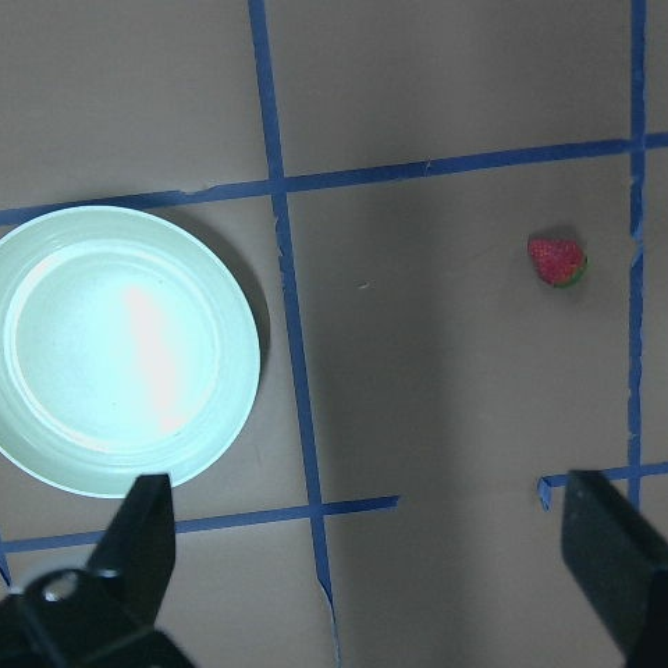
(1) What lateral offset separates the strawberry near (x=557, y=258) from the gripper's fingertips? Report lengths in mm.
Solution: Right by 135 mm
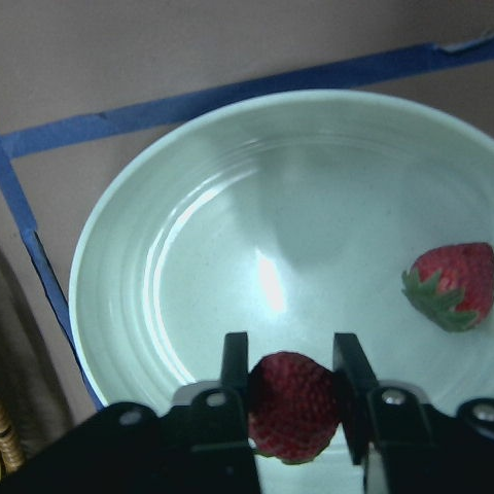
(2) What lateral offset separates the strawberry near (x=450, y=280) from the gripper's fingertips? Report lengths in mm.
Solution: Right by 55 mm
